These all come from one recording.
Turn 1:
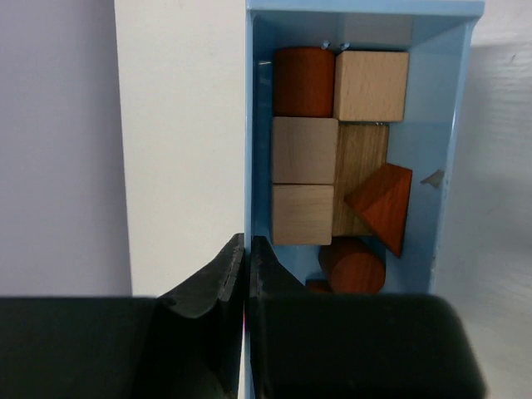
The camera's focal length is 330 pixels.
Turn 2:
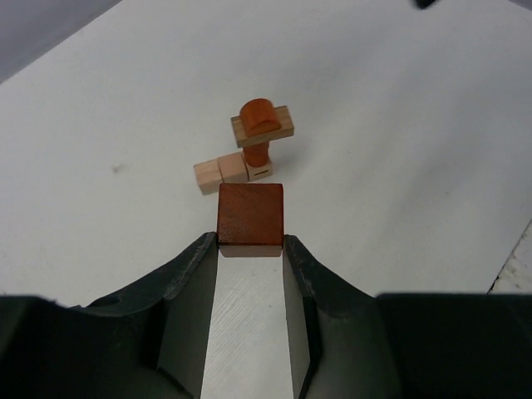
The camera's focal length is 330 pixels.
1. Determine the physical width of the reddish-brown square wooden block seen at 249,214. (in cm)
~3 cm.
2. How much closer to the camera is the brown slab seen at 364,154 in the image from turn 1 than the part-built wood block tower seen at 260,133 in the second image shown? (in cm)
16 cm.
